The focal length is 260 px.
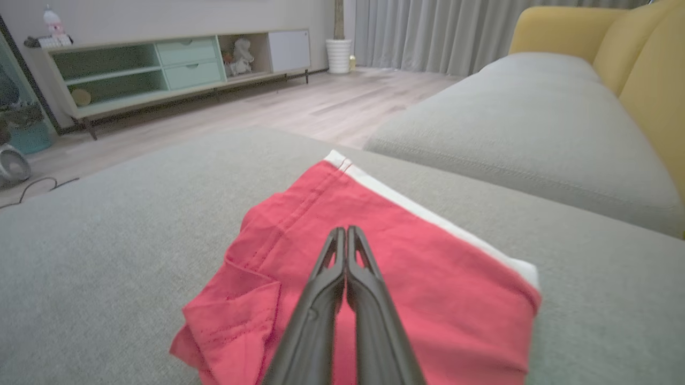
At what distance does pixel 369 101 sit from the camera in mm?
2130

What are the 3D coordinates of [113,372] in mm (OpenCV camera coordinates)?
(-136, 94, 149)

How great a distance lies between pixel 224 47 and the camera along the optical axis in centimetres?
219.3

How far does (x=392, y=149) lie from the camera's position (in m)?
0.538

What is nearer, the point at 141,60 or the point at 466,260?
the point at 466,260

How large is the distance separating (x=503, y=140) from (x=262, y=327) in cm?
52.3

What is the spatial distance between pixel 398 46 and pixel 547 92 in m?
3.315

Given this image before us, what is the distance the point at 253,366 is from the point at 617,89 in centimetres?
164.0

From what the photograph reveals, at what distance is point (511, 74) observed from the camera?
1012 millimetres

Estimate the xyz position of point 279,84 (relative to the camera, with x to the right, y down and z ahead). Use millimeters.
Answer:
(-678, -1370, 2784)

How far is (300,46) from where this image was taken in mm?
2508

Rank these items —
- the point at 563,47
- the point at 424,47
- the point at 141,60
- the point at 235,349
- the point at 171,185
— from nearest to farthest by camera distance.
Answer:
the point at 235,349
the point at 171,185
the point at 141,60
the point at 563,47
the point at 424,47

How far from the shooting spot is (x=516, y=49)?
7.086 feet

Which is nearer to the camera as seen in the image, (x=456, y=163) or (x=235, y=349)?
(x=235, y=349)

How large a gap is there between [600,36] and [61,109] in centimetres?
359.0

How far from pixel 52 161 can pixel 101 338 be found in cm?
180.5

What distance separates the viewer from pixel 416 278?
0.133 meters

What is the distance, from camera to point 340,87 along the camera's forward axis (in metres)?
2.612

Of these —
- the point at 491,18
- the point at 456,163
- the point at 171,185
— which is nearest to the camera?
the point at 171,185

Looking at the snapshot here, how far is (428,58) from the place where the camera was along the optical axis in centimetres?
332.5

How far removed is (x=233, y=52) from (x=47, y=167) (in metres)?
1.651

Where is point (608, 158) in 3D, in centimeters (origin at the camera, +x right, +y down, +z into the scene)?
(44.1, -9.2, 41.9)

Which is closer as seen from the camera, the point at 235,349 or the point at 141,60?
the point at 235,349
